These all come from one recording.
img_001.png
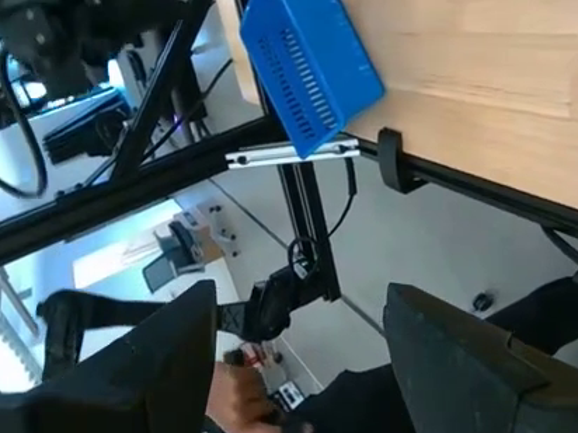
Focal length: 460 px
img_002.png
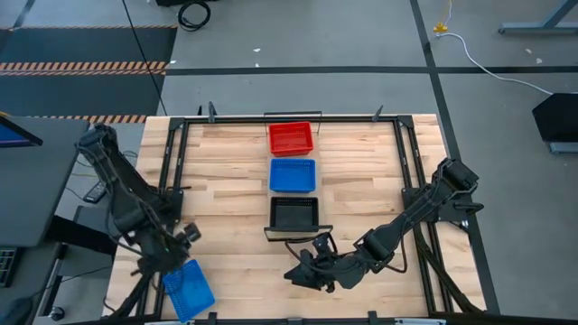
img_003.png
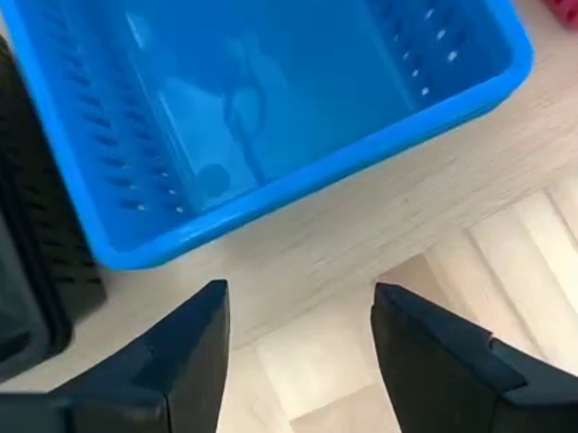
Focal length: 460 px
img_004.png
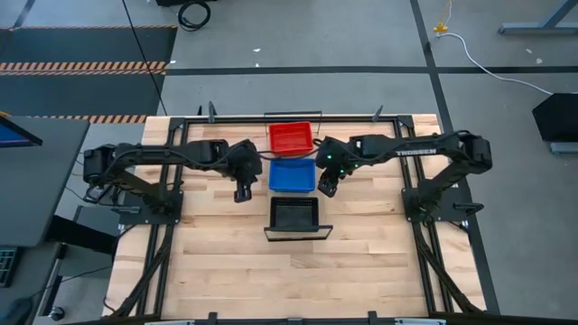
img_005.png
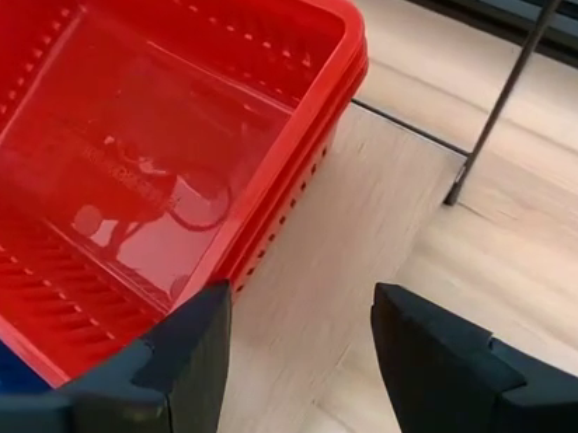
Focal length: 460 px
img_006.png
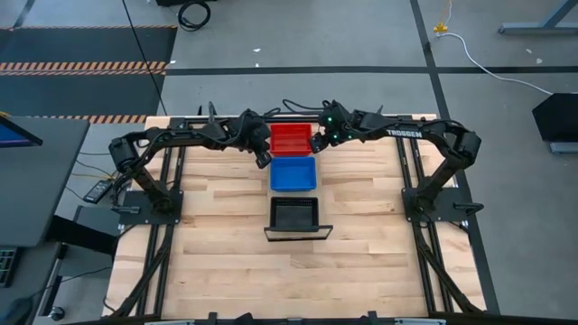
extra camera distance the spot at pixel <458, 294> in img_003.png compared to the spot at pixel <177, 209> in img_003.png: 5.2 cm.
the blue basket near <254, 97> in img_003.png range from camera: 18.6 cm.
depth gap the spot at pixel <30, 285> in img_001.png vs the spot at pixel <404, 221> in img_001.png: 309.1 cm.
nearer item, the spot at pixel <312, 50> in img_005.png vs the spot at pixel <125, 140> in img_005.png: The spot at pixel <312, 50> in img_005.png.
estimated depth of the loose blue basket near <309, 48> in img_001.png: 38.3 cm.
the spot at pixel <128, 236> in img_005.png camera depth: 18.7 cm.
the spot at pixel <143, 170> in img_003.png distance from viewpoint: 14.9 cm.
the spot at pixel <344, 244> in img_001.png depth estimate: 266.9 cm.
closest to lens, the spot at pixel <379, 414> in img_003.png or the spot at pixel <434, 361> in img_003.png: The spot at pixel <434, 361> in img_003.png.
